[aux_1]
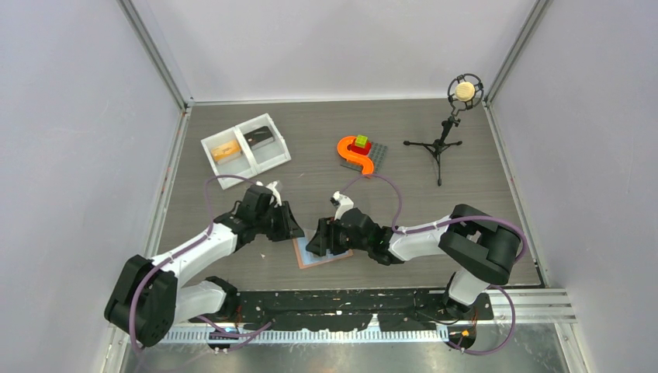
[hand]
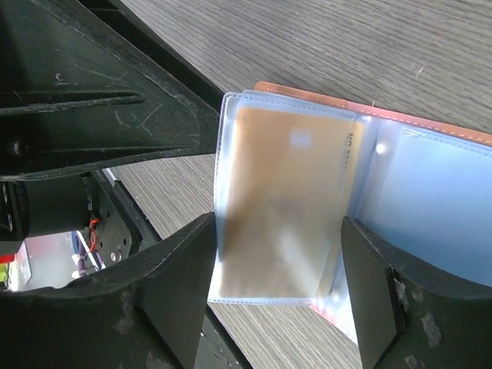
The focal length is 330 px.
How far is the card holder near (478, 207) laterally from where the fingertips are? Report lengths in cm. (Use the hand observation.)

7.2 to the right

